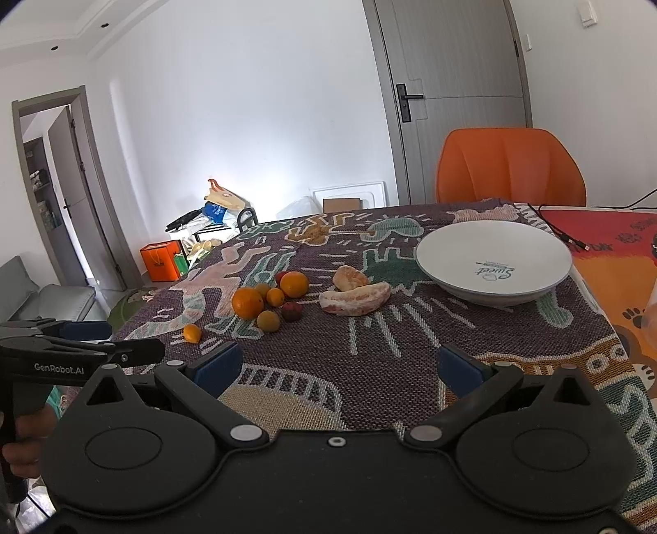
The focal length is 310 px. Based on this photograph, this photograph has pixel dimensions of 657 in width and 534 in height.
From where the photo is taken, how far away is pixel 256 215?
2.10 m

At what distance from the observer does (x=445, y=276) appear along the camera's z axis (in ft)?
1.18

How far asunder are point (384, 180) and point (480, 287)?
1.56 m

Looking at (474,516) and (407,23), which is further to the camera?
(407,23)

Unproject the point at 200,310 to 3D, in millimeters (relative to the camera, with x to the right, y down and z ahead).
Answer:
(-202, 57, 418)

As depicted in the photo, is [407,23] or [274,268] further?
[407,23]

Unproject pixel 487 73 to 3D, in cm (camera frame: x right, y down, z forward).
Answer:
(85.1, -112.2, 131.9)

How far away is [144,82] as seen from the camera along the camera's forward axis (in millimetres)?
1742

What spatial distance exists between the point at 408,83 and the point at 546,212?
1337 mm

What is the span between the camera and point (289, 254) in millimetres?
528

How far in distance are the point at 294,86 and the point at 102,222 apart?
2090 mm

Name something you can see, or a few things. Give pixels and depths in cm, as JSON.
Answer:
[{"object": "white bowl", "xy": [493, 257], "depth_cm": 38.6}, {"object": "yellowish round fruit", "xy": [268, 321], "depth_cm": 34.3}, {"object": "orange chair", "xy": [509, 166], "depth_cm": 77.6}, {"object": "small kumquat", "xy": [192, 333], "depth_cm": 34.6}]

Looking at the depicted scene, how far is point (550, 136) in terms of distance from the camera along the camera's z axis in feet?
2.29

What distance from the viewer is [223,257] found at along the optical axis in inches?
23.58

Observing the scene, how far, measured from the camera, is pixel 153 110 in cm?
185.8

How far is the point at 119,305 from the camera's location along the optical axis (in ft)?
7.28

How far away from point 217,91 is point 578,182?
6.862 feet

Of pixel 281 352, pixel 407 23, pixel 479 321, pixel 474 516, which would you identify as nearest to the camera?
pixel 474 516
